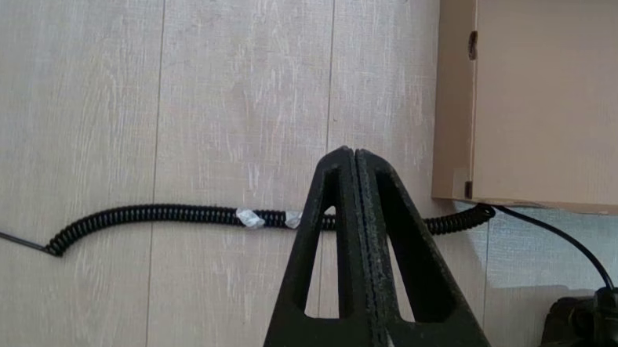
Prompt: What's the depth to point (470, 235)? A rough figure will do.
Response: 647 mm.

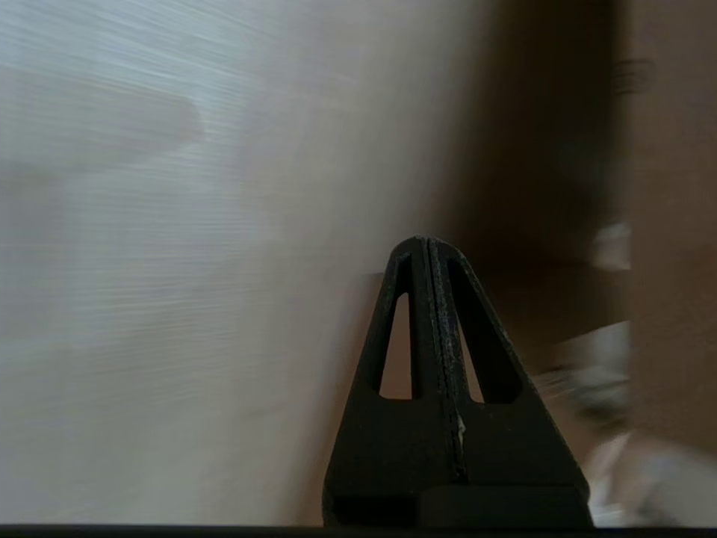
Prompt: What's the depth to point (17, 213)? A rough figure will do.
Response: 177 mm.

